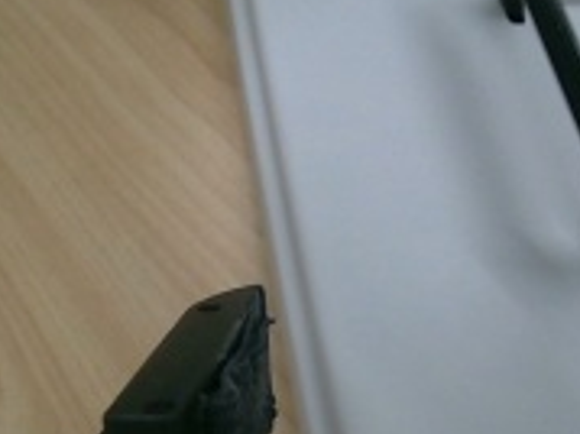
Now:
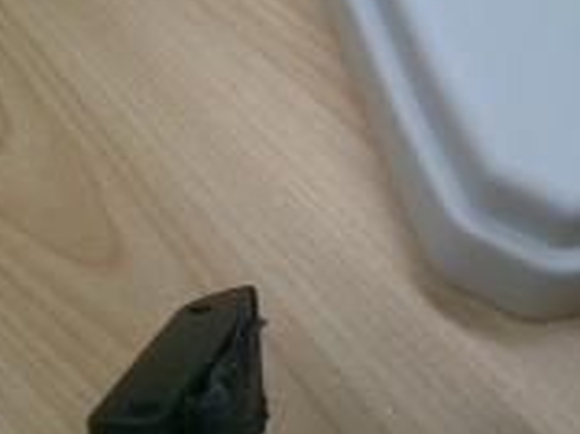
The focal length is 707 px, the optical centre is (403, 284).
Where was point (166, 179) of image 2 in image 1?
out of view
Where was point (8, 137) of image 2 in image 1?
out of view
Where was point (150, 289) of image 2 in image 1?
out of view
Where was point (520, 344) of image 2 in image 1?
out of view
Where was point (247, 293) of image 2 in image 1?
on the gripper
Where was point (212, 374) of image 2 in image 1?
on the gripper
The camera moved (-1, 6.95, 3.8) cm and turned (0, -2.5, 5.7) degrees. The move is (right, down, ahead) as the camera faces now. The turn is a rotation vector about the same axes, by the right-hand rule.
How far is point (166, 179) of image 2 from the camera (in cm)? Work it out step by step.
Match in image 1: out of view, so can't triangulate
Depth by eye ≈ 14.1 cm
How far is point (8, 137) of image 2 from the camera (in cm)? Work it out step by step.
Match in image 1: out of view, so can't triangulate
Depth by eye ≈ 14.2 cm
